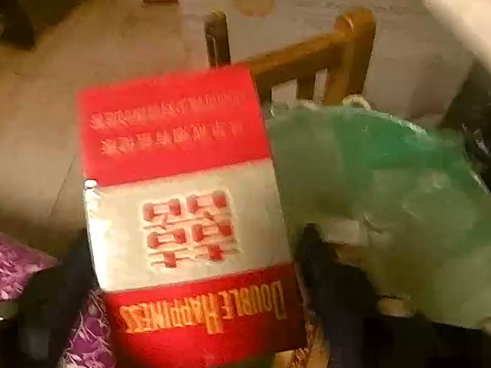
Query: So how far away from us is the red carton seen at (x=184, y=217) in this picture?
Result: 0.104 m
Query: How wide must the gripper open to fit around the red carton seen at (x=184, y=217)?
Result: 0.056 m
